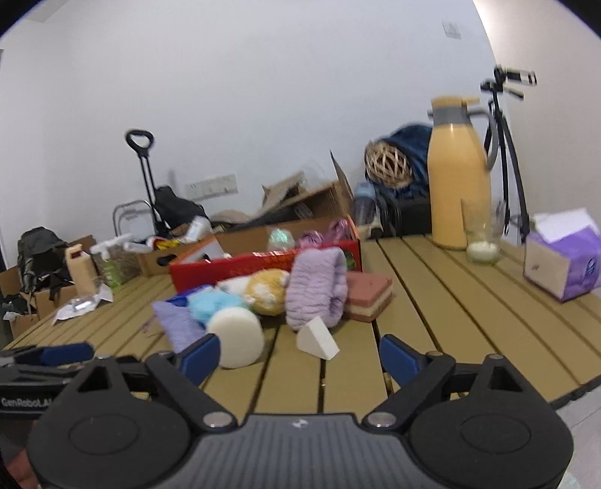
| range delta the slatted desk located at [432, 286] minus the white wedge located at [317, 340] (millimetres) | 106 |
| viewer distance to point [441, 234] (millimetres) | 512 |
| the lilac towel roll located at [317, 292] compared to the red box located at [240, 268], nearer | lilac towel roll |
| lens-to-point [167, 119] distance (millimetres) | 1093 |
| direct distance the white sponge cylinder located at [237, 337]–the lilac towel roll located at [317, 292] (millimetres) | 97 |
